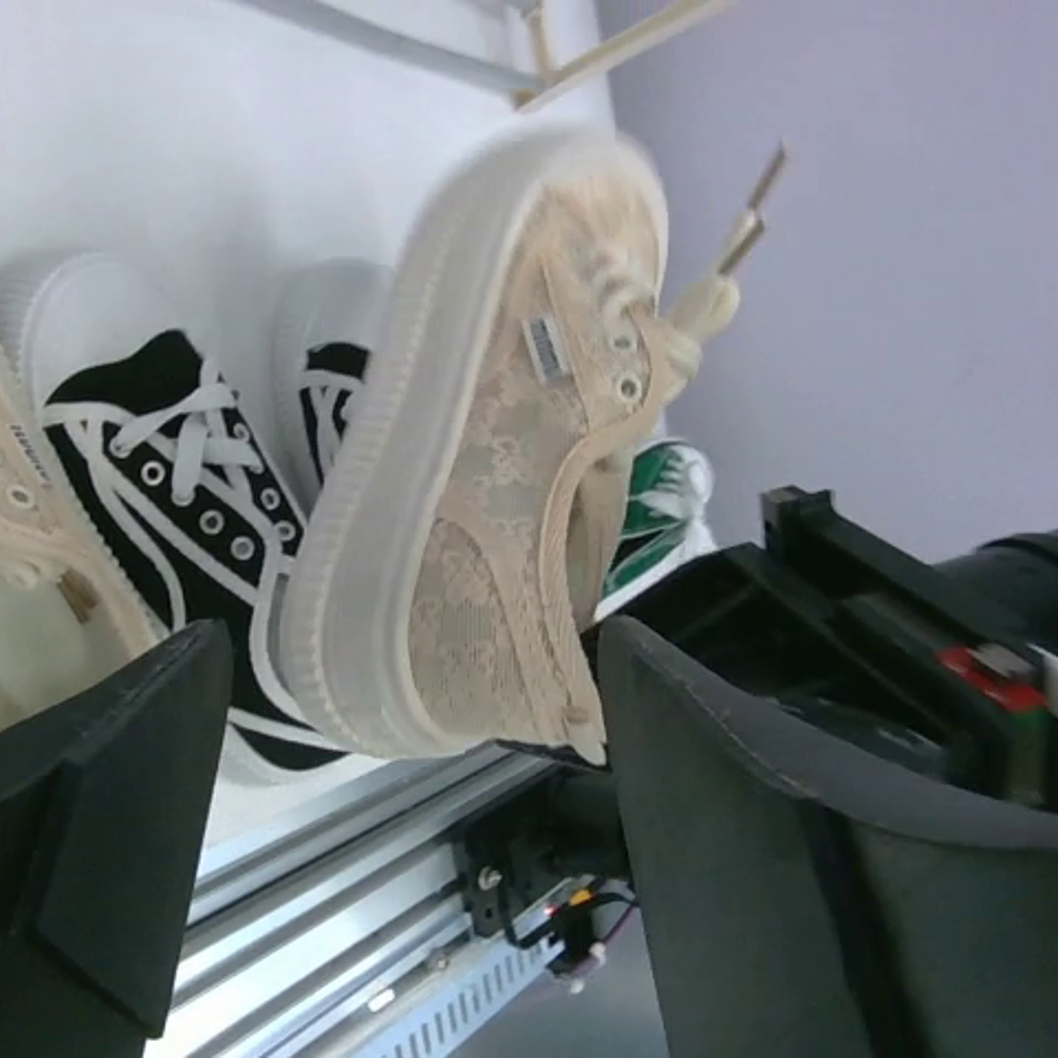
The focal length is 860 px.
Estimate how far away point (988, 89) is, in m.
0.600
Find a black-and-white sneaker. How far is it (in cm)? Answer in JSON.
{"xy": [333, 298], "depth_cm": 42.1}
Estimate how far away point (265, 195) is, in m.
0.452
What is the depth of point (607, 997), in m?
0.597
